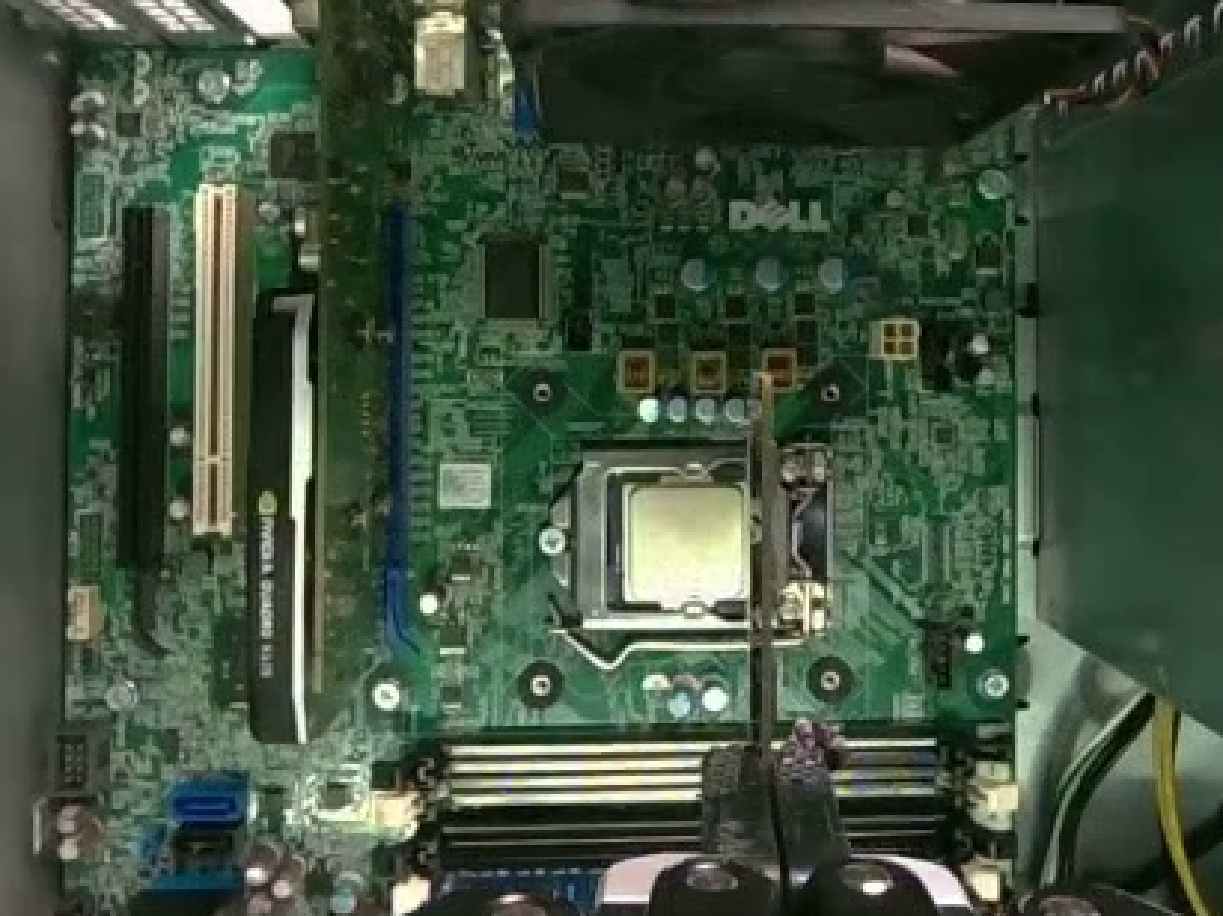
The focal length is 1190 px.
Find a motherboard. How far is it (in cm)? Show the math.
Pixel: (462, 408)
Opposite edges: (73, 499), (1013, 509)
Apparent span = √((1013 − 73)² + (509 − 499)²) = 940 px
True span ≈ 24.2 cm
Distance from the camera = focal length × true span / apparent span = 1190 × 24.2 / 940 = 30.6 cm
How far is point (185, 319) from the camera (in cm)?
29.6
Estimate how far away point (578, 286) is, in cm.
30.7
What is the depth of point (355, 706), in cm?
30.0
